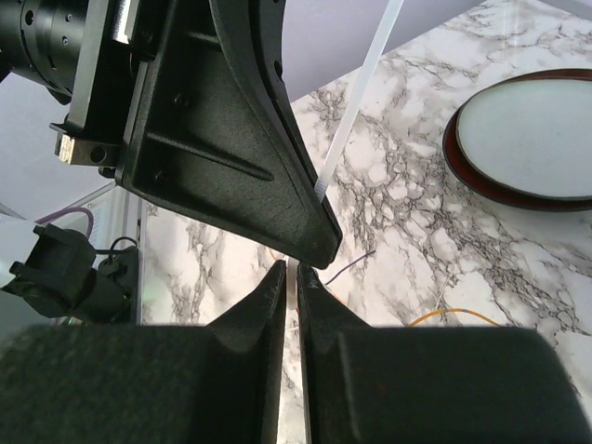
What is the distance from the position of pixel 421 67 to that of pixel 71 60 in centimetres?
52.8

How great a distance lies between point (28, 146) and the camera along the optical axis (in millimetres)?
619

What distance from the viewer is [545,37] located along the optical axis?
49.2 centimetres

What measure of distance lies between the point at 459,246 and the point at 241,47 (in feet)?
1.027

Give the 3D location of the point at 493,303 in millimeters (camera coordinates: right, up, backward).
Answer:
(176, -73, -320)

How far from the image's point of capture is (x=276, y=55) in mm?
149

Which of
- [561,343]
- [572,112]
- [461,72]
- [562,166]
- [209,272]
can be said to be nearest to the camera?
[561,343]

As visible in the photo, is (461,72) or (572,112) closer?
(572,112)

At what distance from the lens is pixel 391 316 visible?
1.143ft

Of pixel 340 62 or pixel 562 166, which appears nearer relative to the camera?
pixel 562 166

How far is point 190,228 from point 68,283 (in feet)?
0.582

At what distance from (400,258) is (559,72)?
0.281m

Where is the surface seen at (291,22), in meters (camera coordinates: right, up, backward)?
(-0.007, 0.319, -0.584)

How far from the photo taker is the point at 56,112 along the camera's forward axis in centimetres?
59.6

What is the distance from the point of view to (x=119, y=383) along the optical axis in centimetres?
3.0

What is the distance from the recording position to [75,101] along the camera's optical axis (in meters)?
0.130

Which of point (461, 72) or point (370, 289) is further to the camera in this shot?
point (461, 72)

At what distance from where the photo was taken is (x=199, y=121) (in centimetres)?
13.6

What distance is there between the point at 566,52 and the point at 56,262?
0.667 metres

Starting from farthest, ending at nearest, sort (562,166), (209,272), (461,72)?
(461,72), (209,272), (562,166)

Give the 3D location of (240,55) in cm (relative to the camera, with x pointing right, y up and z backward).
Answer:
(-1.9, 5.6, -12.3)

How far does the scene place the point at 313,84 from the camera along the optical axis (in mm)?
661

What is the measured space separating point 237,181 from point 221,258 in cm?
36.1
